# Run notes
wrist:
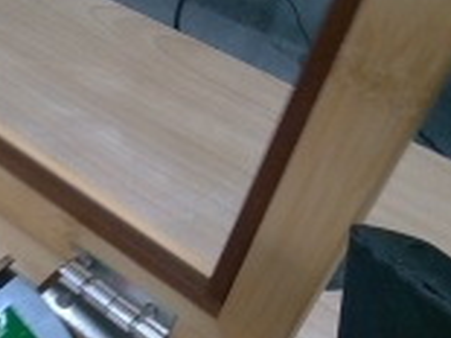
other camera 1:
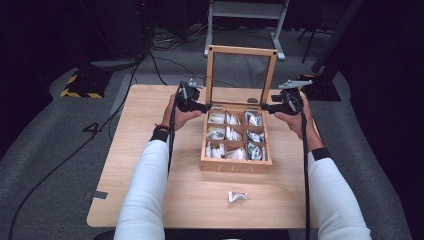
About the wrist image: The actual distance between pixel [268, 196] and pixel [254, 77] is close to 231 millimeters.
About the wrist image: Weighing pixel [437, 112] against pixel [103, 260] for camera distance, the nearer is pixel [103, 260].
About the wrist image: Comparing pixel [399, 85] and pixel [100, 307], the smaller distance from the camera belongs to pixel [399, 85].
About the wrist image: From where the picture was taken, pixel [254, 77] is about 362 millimeters away.
